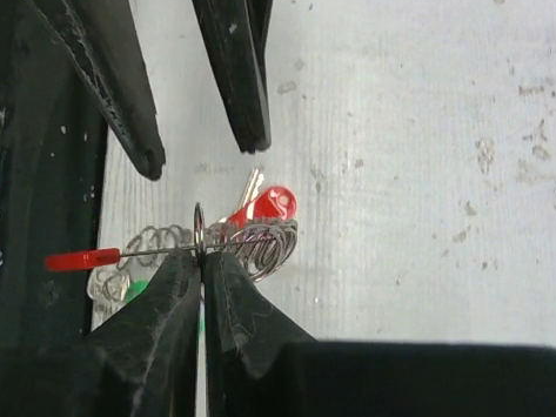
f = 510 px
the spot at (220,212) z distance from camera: 29.9 cm
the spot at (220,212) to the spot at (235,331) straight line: 21.6 cm
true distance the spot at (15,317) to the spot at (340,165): 21.0 cm
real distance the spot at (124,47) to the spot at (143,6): 21.7 cm
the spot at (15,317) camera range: 27.9 cm
